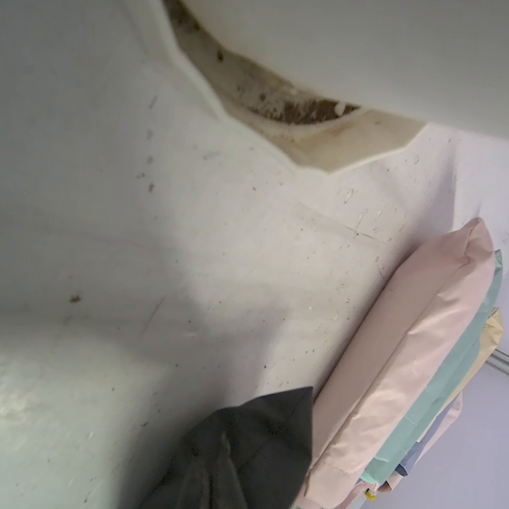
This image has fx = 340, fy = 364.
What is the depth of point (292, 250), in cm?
12.9
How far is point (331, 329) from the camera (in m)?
0.188
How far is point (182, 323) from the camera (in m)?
0.109
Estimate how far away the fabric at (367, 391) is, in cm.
17.5
